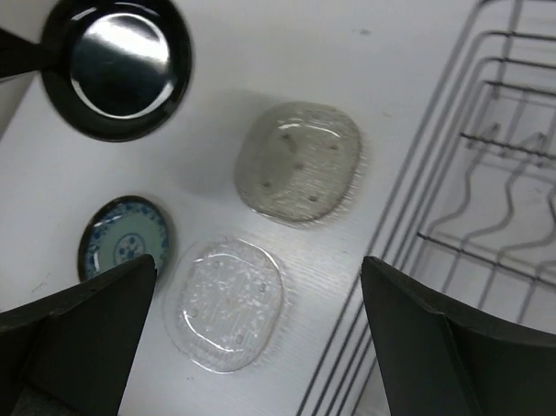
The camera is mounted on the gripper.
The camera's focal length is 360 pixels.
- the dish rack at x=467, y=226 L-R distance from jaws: 19.5 centimetres right
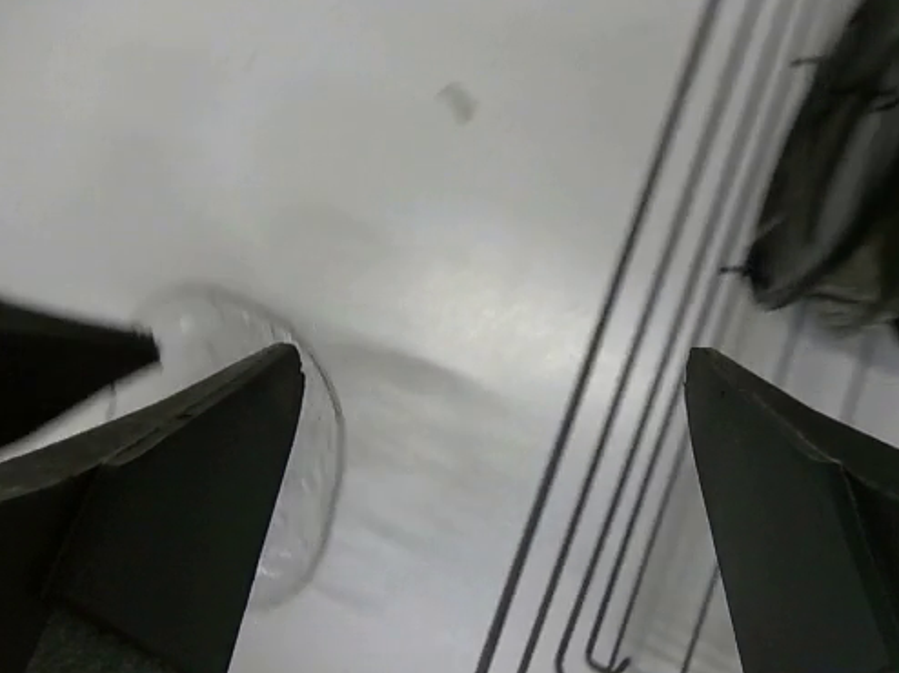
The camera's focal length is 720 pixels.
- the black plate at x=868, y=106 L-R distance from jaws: 13.1 centimetres right
